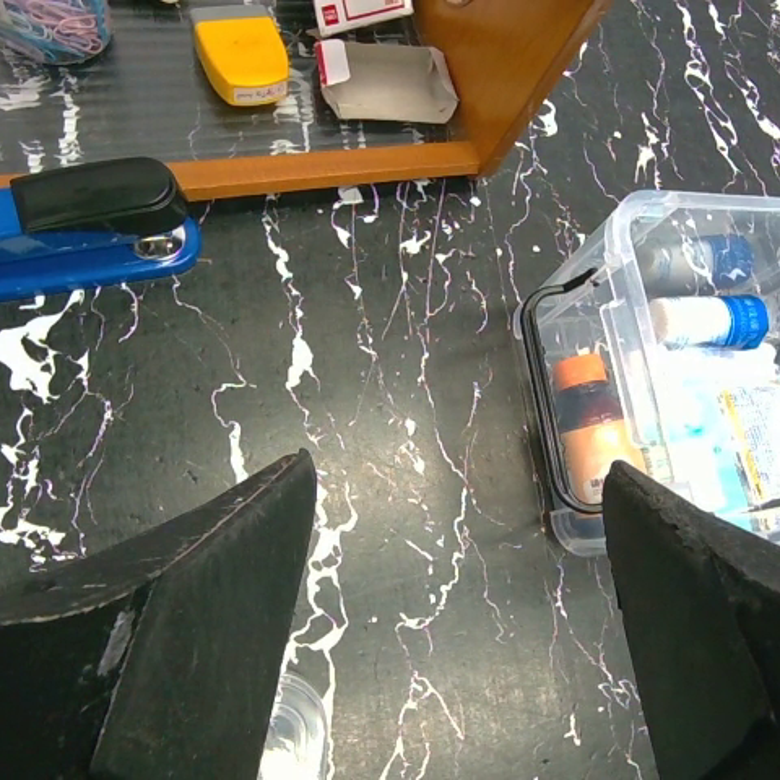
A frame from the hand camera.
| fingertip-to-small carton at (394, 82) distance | 309 mm |
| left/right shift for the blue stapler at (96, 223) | 157 mm left |
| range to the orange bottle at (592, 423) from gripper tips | 201 mm |
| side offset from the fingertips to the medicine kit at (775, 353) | 219 mm right |
